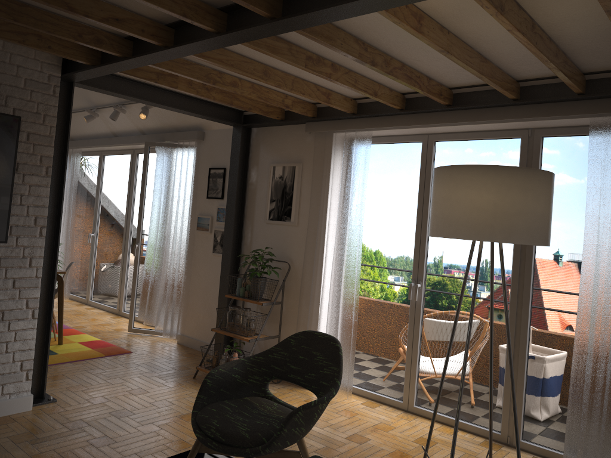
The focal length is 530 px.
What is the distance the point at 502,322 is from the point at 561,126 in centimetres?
144

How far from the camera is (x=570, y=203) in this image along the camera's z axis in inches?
141

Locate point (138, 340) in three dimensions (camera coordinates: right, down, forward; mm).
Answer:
(-1839, 1481, 5829)

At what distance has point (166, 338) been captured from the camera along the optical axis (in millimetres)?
6040

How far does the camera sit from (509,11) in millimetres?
2252

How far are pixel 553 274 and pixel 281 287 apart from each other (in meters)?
2.23

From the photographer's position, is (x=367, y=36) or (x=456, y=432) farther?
(x=367, y=36)

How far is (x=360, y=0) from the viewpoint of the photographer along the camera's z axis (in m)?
2.10

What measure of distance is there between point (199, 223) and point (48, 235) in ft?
6.62

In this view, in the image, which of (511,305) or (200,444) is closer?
(200,444)

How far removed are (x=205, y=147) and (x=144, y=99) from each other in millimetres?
1483

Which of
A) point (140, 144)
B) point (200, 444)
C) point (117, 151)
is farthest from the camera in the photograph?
point (117, 151)

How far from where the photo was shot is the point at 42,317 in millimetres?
3877

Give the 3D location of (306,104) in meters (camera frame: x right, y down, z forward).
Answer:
(0.01, -0.88, 4.54)

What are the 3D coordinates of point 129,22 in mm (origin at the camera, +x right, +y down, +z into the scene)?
(-927, -969, 2790)

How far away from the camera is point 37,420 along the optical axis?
3.51 meters

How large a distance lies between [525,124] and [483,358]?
1.72m

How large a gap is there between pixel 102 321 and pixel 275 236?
304 cm

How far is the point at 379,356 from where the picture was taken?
4.46 m

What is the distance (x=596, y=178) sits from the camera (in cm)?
327

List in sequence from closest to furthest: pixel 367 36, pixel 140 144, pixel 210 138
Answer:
1. pixel 367 36
2. pixel 210 138
3. pixel 140 144

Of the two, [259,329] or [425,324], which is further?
[259,329]

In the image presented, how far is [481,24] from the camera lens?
103 inches
